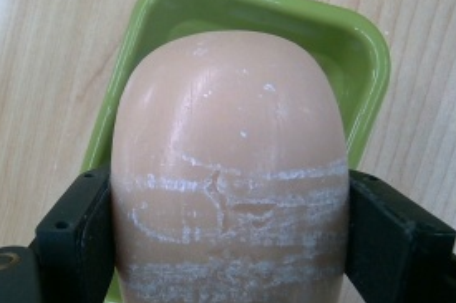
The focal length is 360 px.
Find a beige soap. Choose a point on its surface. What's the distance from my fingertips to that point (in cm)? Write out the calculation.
Where the fingertips would meet: at (221, 193), depth ≈ 11.2 cm
Beige soap: at (229, 166), depth ≈ 6.5 cm
Ahead = object depth − fingertip depth = 6.5 − 11.2 = -4.7 cm
Right of the fingertips ≈ -0.3 cm
Down from the fingertips ≈ -0.6 cm
Straight-line distance = √(ahead² + right² + down²) = √((-4.7)² + (-0.3)² + (-0.6)²) = 4.7 cm
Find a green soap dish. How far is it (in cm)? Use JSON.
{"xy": [174, 12], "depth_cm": 12.9}
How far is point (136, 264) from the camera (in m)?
0.073
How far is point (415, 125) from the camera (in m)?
0.145
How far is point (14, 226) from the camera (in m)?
0.177
